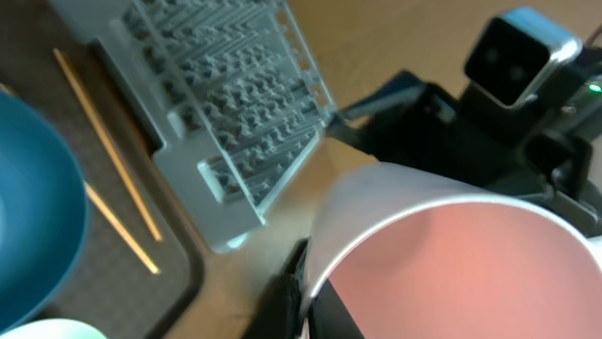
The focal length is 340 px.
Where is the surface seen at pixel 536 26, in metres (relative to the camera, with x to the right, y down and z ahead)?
(0.125, -0.076, 0.178)

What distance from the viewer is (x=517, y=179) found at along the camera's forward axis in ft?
0.615

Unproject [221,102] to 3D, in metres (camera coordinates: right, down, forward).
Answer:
(-0.135, -0.114, 0.575)

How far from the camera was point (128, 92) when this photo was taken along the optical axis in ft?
1.333

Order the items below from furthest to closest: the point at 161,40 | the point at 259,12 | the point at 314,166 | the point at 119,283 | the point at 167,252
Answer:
the point at 314,166, the point at 259,12, the point at 167,252, the point at 161,40, the point at 119,283

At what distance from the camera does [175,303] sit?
396 mm

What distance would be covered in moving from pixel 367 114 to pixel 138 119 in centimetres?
33.0

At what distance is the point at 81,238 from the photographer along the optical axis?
0.286 m

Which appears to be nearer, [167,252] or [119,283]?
[119,283]

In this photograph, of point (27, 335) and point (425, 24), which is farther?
point (425, 24)

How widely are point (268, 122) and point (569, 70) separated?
545 millimetres

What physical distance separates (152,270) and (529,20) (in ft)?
1.339

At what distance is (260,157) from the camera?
61.8 centimetres

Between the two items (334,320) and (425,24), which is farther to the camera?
(425,24)

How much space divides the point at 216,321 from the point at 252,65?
479 mm

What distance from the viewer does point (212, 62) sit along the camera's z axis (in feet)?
1.802

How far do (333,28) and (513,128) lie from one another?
74.1 centimetres

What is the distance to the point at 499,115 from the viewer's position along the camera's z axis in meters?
0.207

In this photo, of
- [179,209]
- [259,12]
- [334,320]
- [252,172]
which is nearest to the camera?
[334,320]

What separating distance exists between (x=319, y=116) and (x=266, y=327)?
812 mm

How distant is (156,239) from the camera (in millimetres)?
400

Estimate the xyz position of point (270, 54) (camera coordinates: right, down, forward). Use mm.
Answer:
(-69, -260, 760)

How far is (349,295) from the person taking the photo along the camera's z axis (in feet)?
0.426
